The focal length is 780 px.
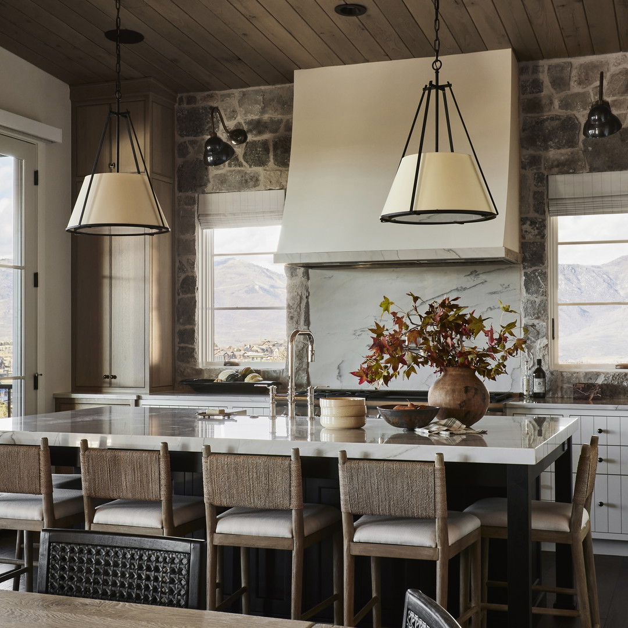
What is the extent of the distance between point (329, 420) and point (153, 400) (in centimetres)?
255

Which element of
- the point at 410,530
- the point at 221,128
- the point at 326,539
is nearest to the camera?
the point at 410,530

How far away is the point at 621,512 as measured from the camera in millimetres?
4430

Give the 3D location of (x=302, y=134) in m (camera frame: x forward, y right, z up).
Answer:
(5.23, -0.08, 1.20)

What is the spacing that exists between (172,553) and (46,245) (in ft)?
14.1

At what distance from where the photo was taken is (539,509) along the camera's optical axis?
280 centimetres

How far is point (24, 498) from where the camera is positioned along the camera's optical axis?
299 centimetres

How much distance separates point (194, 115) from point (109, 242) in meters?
1.16

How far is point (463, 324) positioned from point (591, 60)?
2907 millimetres

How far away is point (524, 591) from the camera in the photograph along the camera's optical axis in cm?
246

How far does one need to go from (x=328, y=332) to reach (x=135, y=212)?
8.42 feet

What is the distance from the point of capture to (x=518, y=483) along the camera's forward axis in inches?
97.7

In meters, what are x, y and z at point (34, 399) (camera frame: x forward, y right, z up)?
(5.36, -1.92, -0.58)

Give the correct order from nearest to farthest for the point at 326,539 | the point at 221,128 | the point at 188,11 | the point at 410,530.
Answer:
the point at 410,530, the point at 326,539, the point at 188,11, the point at 221,128

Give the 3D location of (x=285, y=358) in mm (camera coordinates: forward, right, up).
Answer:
(5699, -210, -324)

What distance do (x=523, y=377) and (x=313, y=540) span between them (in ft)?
9.17

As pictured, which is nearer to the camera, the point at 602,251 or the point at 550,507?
the point at 550,507

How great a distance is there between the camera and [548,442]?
2.67m

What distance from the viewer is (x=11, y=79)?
16.9 ft

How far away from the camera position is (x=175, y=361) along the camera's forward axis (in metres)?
5.92

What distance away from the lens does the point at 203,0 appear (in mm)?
4289

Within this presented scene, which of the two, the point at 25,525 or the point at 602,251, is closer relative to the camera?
the point at 25,525

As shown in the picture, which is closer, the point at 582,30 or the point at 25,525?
the point at 25,525
